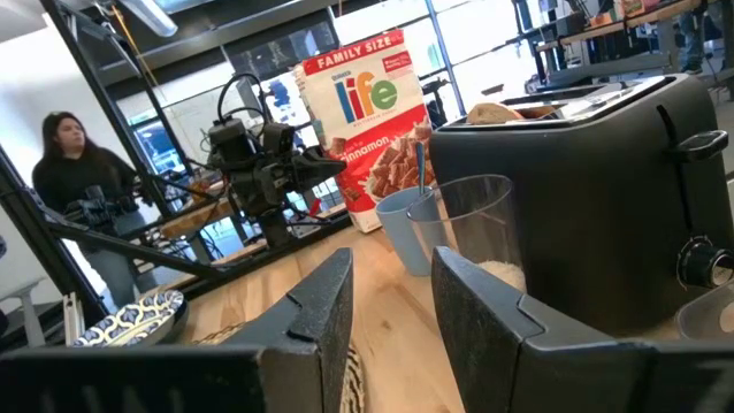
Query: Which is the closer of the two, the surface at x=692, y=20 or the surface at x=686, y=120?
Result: The surface at x=686, y=120
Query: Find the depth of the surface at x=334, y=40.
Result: 4.1 m
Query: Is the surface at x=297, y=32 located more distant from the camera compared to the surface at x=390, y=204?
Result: Yes
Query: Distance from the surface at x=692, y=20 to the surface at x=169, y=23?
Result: 4.4 m
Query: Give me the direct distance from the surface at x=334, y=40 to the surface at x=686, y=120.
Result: 4.3 m
